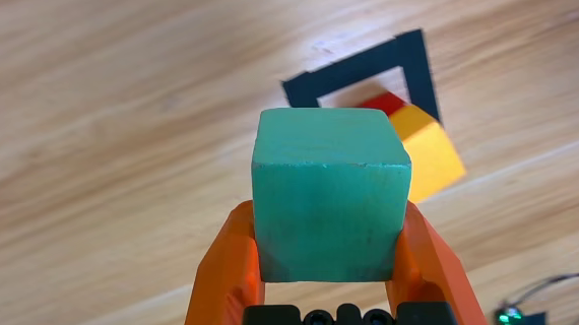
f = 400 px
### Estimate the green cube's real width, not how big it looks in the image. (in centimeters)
4.0 cm

